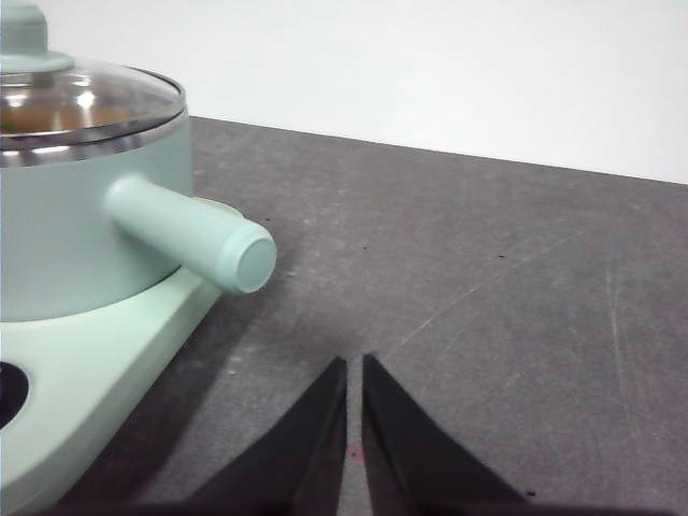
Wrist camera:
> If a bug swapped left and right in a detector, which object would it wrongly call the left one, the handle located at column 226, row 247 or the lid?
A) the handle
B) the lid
A)
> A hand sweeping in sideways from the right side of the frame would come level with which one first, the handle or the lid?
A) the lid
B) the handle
B)
